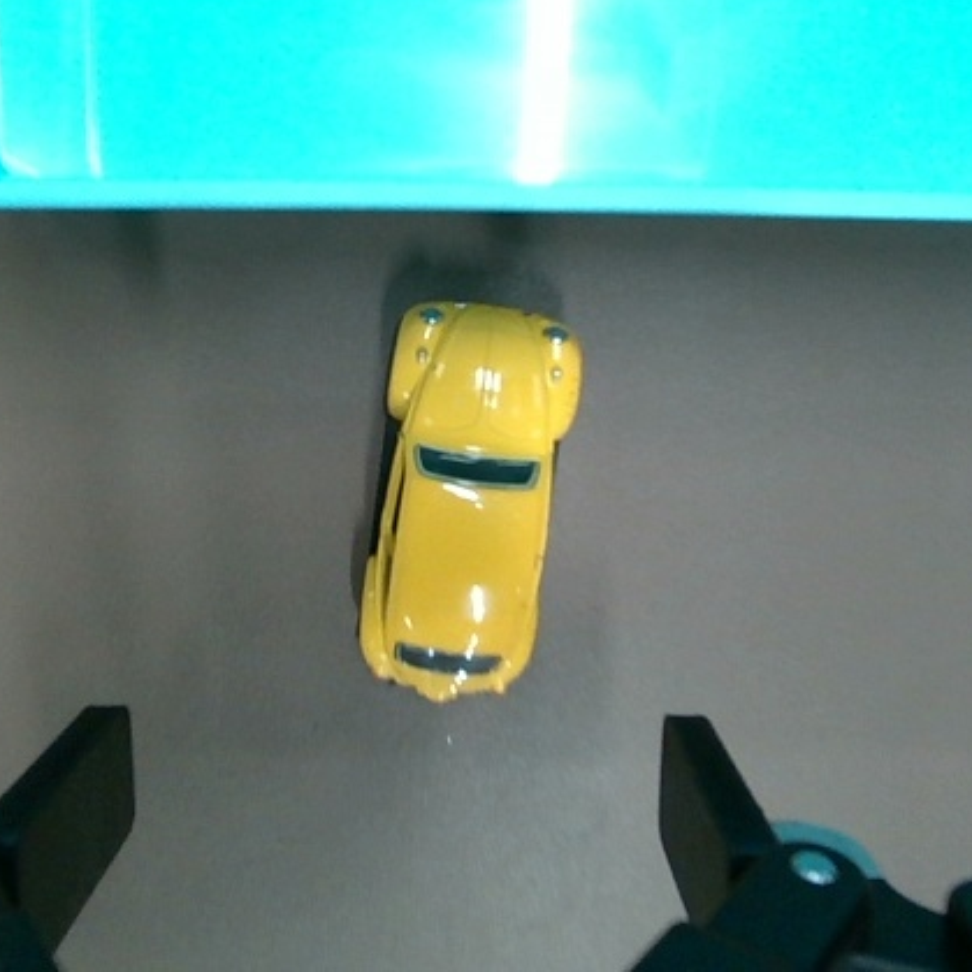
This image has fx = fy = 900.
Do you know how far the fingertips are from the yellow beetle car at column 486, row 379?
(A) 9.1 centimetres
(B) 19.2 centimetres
A
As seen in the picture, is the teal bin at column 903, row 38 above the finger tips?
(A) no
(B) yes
B
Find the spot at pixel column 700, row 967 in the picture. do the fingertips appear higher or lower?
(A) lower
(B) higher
B
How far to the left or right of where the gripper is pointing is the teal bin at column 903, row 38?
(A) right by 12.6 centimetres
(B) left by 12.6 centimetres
A
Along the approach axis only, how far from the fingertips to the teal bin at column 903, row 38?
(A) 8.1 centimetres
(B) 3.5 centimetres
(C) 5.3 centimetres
A
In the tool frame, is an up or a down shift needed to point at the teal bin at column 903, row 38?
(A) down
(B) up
B
